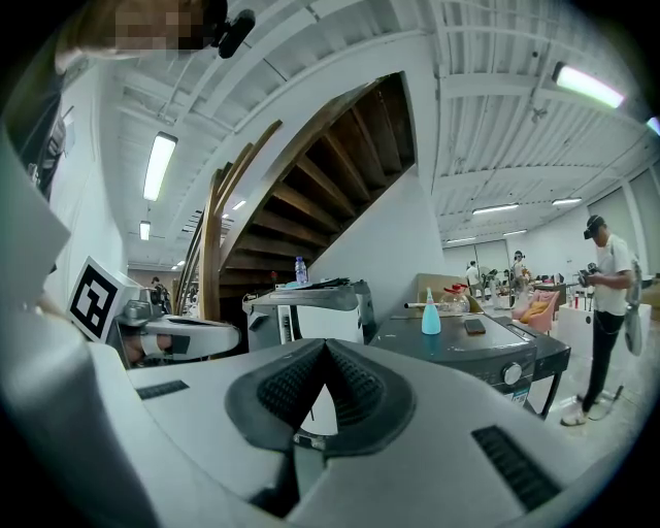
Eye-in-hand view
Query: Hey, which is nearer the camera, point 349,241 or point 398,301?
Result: point 398,301
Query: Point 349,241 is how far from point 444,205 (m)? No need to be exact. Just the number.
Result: 2.8
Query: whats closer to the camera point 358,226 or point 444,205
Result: point 358,226
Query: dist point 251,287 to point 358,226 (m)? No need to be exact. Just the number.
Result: 1.6
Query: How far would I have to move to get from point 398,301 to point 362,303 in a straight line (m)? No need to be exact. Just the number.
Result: 0.6
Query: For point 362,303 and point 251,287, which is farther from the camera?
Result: point 251,287
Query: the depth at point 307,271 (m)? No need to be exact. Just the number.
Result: 2.3
